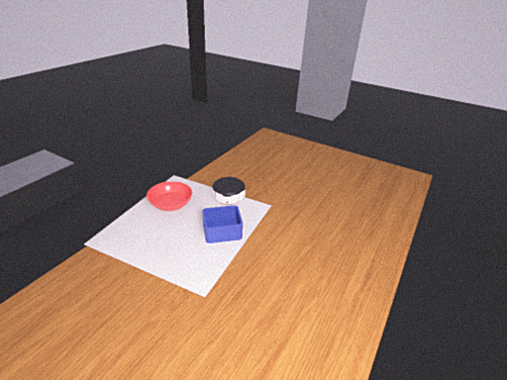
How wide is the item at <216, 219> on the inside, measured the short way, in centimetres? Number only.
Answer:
6
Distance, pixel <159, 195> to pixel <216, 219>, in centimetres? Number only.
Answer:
18
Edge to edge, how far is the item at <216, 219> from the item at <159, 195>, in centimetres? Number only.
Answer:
7
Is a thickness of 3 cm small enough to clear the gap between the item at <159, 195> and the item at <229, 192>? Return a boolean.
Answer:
True
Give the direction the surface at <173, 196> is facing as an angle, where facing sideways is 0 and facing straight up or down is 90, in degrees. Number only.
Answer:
88
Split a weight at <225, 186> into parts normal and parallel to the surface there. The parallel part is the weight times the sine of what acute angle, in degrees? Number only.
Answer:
0
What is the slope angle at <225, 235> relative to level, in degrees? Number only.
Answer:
90
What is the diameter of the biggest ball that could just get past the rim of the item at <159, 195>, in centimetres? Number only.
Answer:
11
